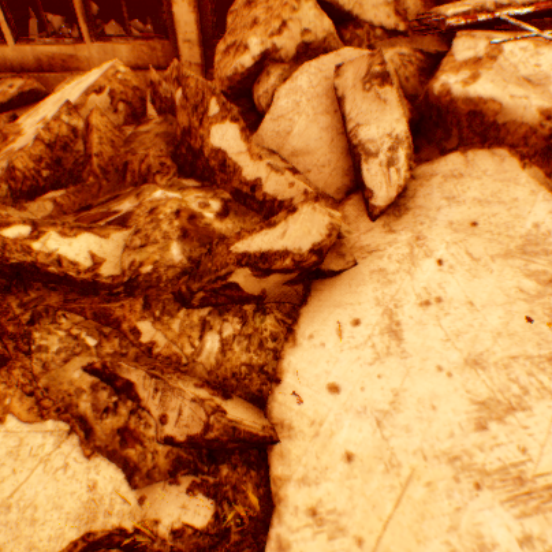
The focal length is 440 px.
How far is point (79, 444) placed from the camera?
9.94 feet

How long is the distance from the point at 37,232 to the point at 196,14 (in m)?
5.72

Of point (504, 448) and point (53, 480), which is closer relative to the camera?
point (504, 448)

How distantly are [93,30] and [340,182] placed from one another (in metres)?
6.07

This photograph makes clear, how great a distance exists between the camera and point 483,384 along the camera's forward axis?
2959 mm

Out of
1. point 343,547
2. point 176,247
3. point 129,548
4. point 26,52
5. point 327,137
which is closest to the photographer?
point 343,547

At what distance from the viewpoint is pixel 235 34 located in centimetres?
594

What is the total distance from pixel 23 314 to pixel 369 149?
3259 mm

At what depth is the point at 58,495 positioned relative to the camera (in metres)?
2.85

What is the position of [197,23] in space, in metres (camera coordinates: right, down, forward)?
(-1.32, -4.19, 7.50)

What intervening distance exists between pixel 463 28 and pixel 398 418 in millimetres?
4374

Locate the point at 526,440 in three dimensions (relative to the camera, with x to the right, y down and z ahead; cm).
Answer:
(156, 103, 270)

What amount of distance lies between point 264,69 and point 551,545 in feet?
18.1

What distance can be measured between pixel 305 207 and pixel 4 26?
770 cm

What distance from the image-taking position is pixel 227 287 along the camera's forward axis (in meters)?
3.34

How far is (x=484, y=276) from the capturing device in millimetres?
3458

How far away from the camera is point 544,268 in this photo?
11.1ft

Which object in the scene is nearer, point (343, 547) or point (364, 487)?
point (343, 547)

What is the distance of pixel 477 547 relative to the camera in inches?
95.3

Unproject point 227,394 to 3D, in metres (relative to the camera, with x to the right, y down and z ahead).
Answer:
(-0.37, 0.90, 3.24)

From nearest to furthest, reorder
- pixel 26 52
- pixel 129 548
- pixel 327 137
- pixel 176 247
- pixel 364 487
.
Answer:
1. pixel 364 487
2. pixel 129 548
3. pixel 176 247
4. pixel 327 137
5. pixel 26 52

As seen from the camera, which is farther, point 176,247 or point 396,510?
point 176,247

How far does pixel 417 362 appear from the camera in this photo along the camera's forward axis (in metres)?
3.15
